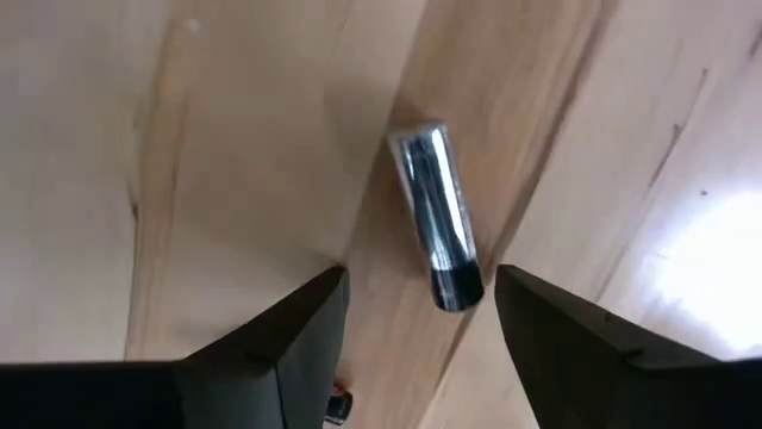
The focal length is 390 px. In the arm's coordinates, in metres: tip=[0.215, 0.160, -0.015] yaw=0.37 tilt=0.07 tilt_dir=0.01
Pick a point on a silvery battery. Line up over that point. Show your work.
Silvery battery: pixel (436, 232)
Going straight down, the gripper lands at: (426, 281)
Offset right in the image ≈ 0.000 m
Offset up in the image ≈ 0.020 m
Image right, in the arm's axes = (cos(yaw), sin(yaw)) = (cos(0.37), sin(0.37)) = (0.932, 0.362)
Image up, in the arm's axes = (-sin(yaw), cos(yaw)) = (-0.362, 0.932)
Move = offset right × image right + offset up × image up = 0.000 × (0.932, 0.362) + 0.020 × (-0.362, 0.932) = (-0.007, 0.019) m
Goal = tip + move = (0.215, 0.160) + (-0.007, 0.019) = (0.208, 0.179) m
Length of the move = √((-0.007)² + 0.019²) = 0.02025 m
Lined up before moving (within 0.02 m)? 0.02025 ≥ 0.02, so no
